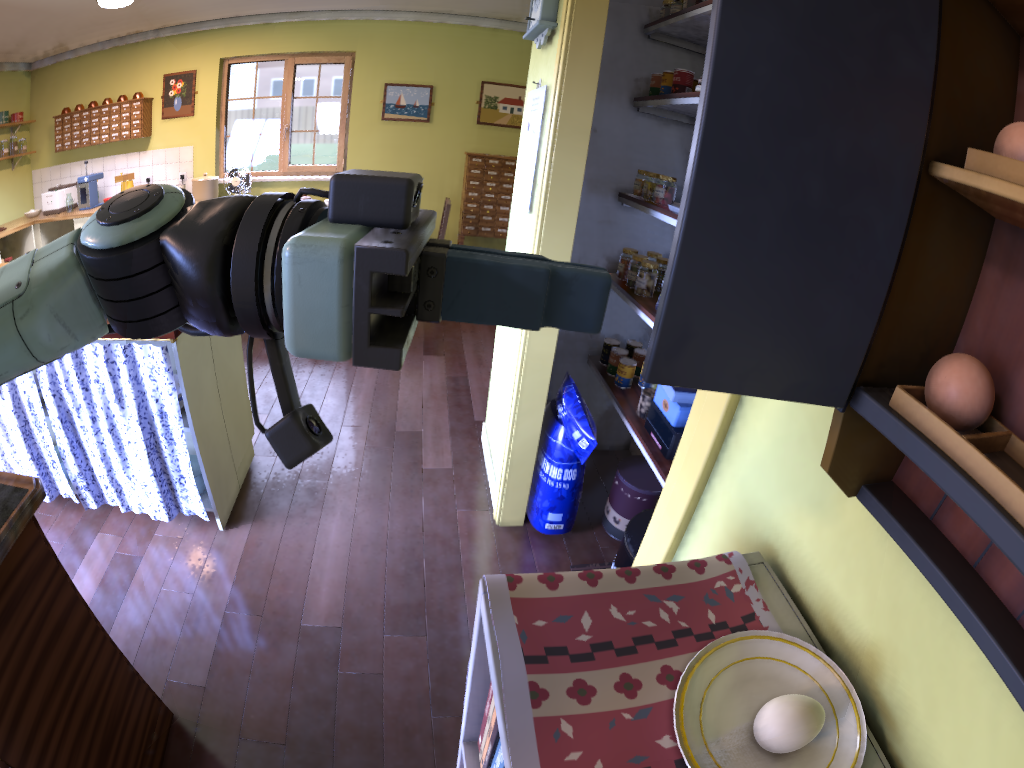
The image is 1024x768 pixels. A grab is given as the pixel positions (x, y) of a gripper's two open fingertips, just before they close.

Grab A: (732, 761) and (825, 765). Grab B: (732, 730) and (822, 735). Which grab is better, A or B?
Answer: B

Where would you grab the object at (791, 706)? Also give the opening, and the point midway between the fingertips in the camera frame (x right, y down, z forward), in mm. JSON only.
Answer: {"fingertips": [[768, 697], [795, 767]], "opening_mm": 59, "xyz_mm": [183, 236, 240]}

